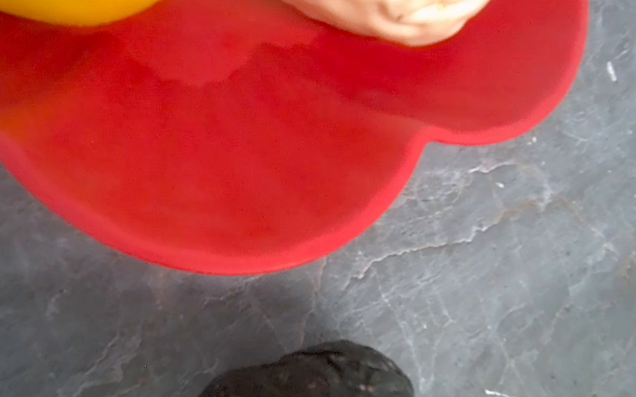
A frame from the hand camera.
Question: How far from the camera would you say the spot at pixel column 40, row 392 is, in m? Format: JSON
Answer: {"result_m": 0.10}

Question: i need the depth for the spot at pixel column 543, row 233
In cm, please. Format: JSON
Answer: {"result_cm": 18}

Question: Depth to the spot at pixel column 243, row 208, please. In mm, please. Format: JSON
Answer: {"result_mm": 87}

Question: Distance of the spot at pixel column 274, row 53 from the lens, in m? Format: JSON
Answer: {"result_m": 0.14}

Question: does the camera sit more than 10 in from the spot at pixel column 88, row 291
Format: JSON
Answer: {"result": false}

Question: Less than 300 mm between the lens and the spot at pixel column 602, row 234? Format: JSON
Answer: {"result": true}

